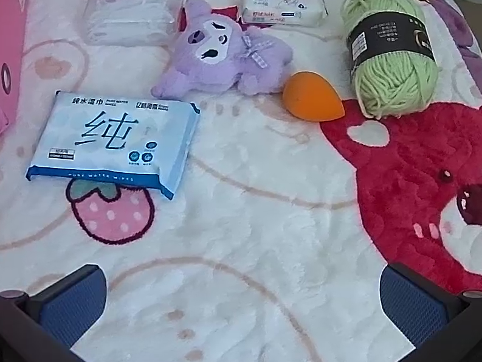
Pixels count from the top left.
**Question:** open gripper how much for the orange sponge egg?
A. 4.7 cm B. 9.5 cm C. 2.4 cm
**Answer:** A.

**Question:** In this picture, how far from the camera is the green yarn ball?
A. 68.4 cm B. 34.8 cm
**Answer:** B.

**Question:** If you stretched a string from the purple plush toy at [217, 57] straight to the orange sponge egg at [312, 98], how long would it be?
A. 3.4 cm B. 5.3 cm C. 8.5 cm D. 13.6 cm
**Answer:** C.

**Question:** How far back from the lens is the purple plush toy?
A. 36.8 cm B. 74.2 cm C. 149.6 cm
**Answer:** A.

